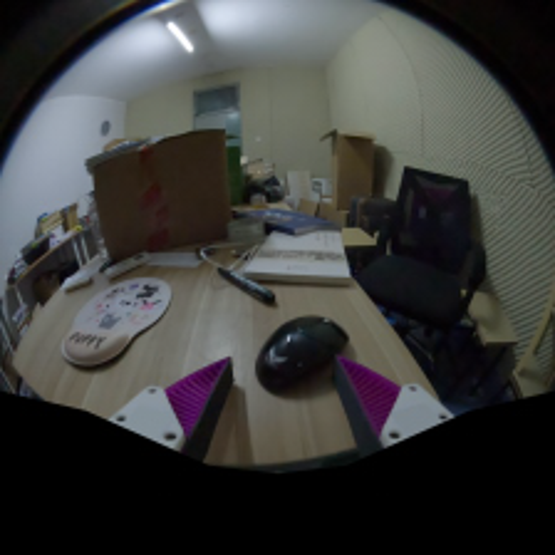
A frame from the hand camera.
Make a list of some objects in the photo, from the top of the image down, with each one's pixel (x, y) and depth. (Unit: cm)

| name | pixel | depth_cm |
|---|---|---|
| brown cardboard box | [353, 154] | 178.3 |
| brown cardboard box | [172, 192] | 50.5 |
| brown cardboard box | [305, 206] | 289.6 |
| brown cardboard box | [325, 211] | 241.5 |
| blue book | [286, 221] | 61.4 |
| white book | [318, 256] | 41.2 |
| black office chair | [429, 266] | 98.0 |
| black pen | [256, 291] | 32.2 |
| white mouse pad | [107, 325] | 26.2 |
| black computer mouse | [301, 348] | 19.1 |

